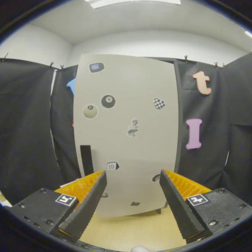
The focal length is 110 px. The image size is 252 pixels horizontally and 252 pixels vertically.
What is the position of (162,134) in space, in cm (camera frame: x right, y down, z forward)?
(11.8, 3.0, 35.6)

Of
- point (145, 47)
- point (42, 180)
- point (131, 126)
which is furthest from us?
point (145, 47)

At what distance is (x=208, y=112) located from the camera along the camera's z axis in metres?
0.82

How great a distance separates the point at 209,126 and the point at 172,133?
755mm

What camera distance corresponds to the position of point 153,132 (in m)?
0.35

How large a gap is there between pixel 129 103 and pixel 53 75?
112.9 centimetres

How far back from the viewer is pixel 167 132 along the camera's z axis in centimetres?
36.1

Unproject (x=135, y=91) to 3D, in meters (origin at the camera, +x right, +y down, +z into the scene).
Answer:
(0.027, -0.116, 0.323)

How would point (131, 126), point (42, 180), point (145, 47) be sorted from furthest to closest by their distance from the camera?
point (145, 47) > point (42, 180) > point (131, 126)

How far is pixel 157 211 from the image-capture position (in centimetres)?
49.7

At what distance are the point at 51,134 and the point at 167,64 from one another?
1.10m

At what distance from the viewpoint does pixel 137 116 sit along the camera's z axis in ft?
1.08

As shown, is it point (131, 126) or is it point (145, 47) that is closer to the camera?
point (131, 126)

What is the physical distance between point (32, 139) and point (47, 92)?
518 mm

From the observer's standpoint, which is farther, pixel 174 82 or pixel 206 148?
pixel 206 148

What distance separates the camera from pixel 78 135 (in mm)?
286

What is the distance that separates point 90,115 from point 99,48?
1.29 metres

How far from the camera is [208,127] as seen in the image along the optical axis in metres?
0.84

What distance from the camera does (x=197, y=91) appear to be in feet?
2.73

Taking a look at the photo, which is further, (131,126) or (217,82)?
(217,82)

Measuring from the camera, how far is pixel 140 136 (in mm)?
335

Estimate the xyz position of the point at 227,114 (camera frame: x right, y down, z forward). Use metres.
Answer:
(0.959, -0.144, 0.775)

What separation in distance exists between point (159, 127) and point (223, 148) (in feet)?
3.24
